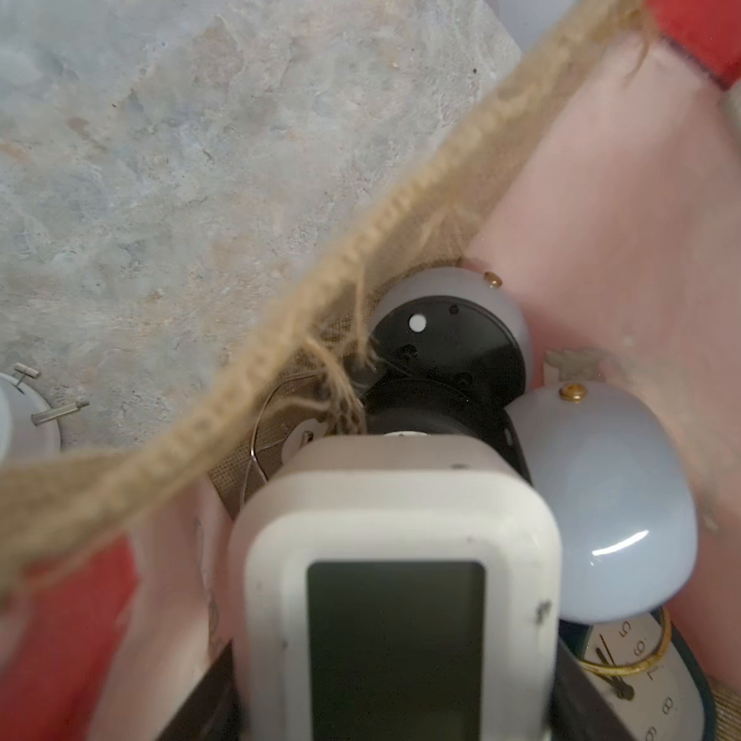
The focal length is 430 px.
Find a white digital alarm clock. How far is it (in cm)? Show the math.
Location: (396, 541)
Endpoints: (229, 598), (558, 598)
Apparent size = 558 − 229 = 329 px
Physical size ≈ 4.9 cm
Depth = focal length × physical size ÷ apparent size = 430 × 4.9 ÷ 329 = 6.4 cm
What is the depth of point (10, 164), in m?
0.268
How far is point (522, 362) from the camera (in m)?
0.198
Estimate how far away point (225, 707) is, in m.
0.063
